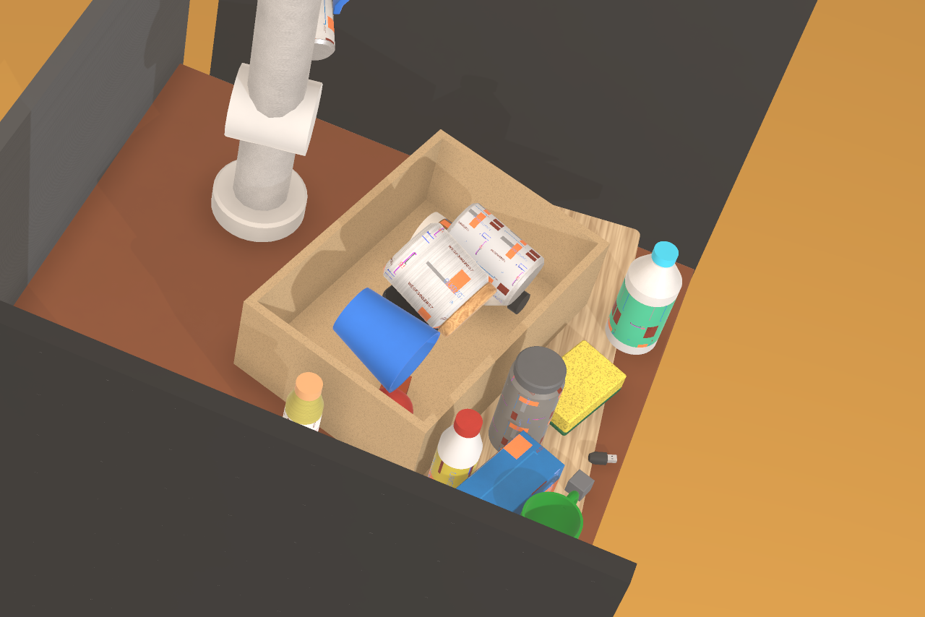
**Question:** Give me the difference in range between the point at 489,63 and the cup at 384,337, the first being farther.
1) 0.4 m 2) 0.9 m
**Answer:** 1) 0.4 m

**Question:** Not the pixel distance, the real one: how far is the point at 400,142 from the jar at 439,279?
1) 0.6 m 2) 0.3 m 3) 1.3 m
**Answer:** 1) 0.6 m

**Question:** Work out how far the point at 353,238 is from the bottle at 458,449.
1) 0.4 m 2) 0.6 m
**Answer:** 1) 0.4 m

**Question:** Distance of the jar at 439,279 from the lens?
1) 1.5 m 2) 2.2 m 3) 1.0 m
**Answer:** 2) 2.2 m

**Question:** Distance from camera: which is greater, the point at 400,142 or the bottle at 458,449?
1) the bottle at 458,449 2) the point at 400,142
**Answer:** 2) the point at 400,142

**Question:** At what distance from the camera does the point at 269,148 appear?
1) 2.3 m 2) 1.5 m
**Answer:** 1) 2.3 m

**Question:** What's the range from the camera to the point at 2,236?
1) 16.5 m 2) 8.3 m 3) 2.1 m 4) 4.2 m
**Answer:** 3) 2.1 m

